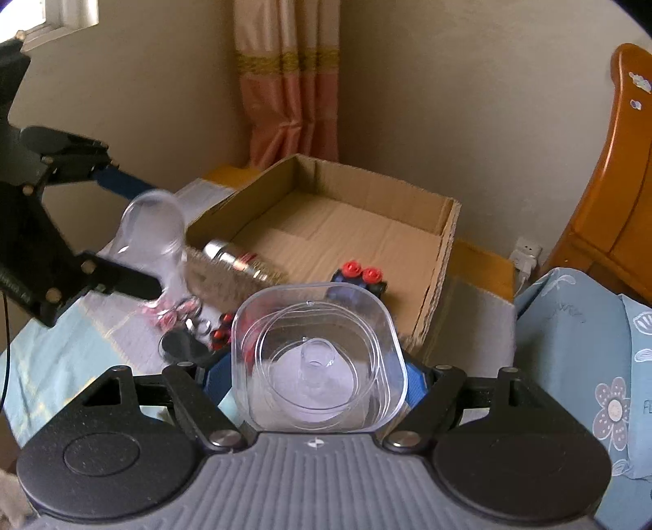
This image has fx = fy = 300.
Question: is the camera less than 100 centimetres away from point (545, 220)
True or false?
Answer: True.

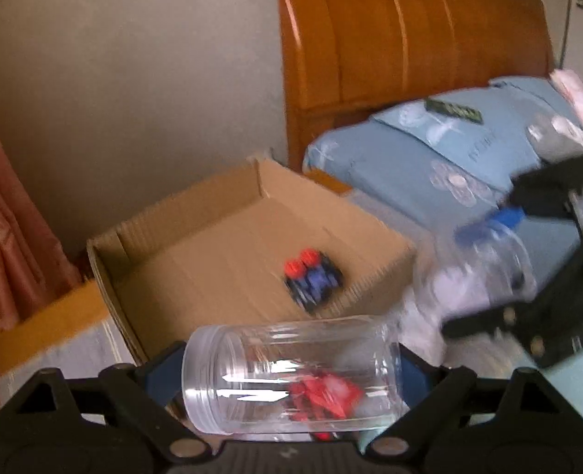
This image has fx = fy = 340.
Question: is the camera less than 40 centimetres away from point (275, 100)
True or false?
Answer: False.

